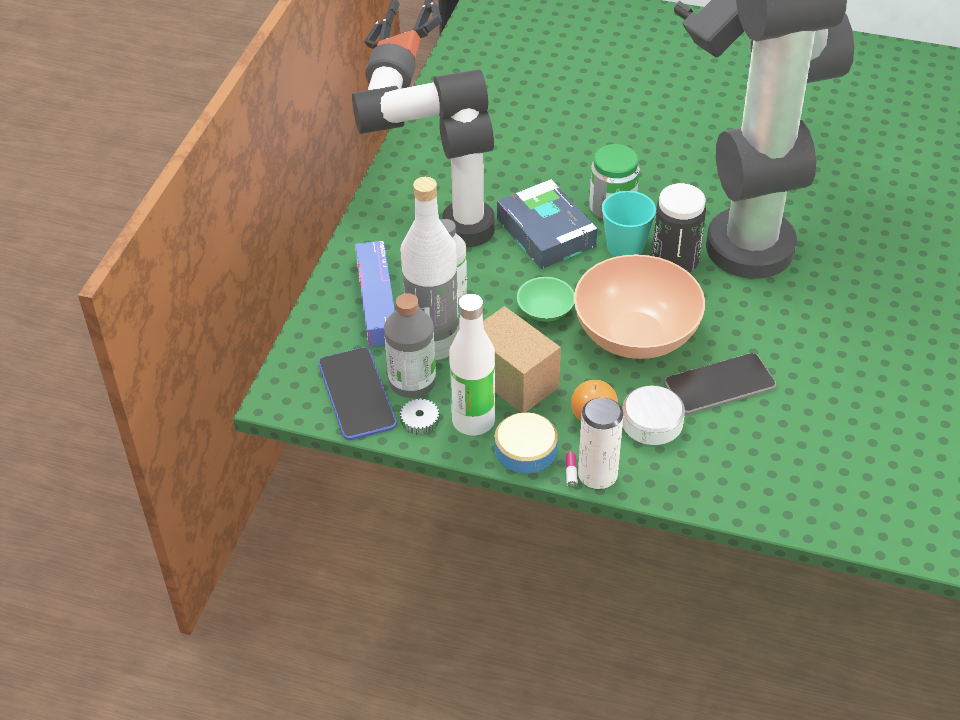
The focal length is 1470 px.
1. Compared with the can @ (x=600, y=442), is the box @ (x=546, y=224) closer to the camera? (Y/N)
N
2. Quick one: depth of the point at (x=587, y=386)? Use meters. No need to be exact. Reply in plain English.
From the lens, the point at (x=587, y=386) is about 2.0 m away.
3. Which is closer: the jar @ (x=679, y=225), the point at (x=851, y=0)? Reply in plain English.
Depth-wise, of the jar @ (x=679, y=225) and the point at (x=851, y=0), the nearer is the jar @ (x=679, y=225).
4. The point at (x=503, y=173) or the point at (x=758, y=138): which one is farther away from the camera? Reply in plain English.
Of the point at (x=503, y=173) and the point at (x=758, y=138), the one with the larger depth is the point at (x=503, y=173).
